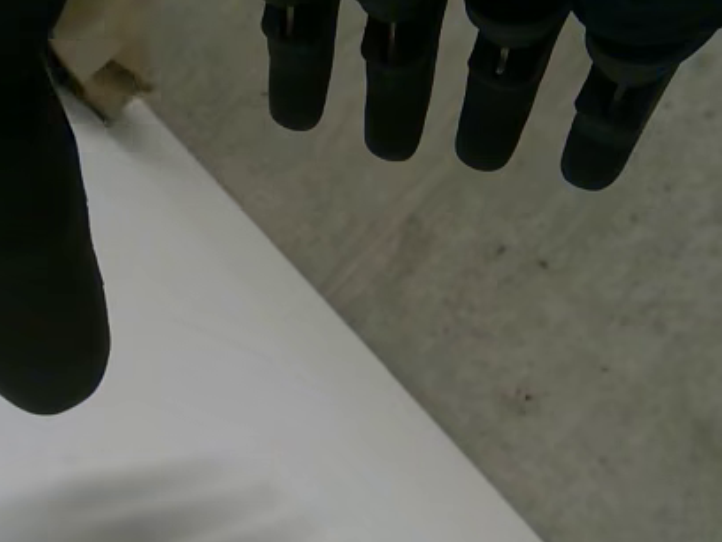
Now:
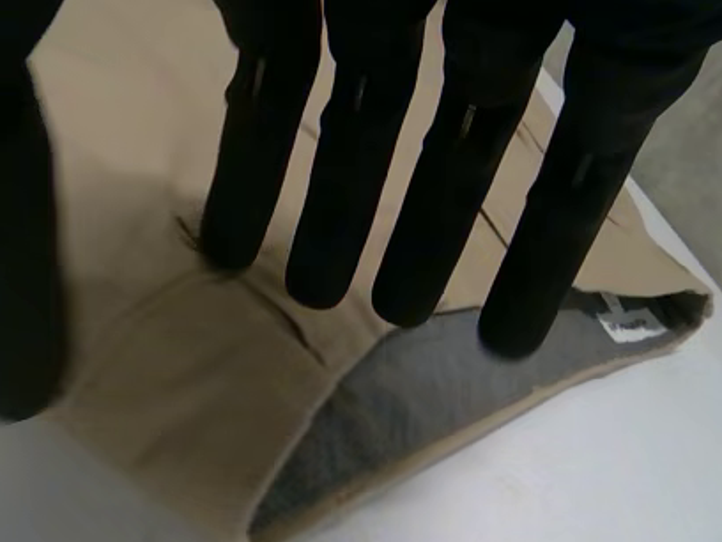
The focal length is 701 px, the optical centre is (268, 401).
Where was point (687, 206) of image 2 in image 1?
[389, 342]
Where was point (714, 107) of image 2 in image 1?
[395, 259]
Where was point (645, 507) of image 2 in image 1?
out of view
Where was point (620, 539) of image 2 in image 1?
out of view
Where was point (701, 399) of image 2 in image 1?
out of view
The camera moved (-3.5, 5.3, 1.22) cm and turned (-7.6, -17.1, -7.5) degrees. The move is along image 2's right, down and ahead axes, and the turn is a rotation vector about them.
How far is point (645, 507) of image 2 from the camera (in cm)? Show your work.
Same point in image 1: out of view, so can't triangulate
Depth by eye ~ 26.0 cm
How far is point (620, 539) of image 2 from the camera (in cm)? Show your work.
Same point in image 1: out of view, so can't triangulate
Depth by eye ~ 23.6 cm
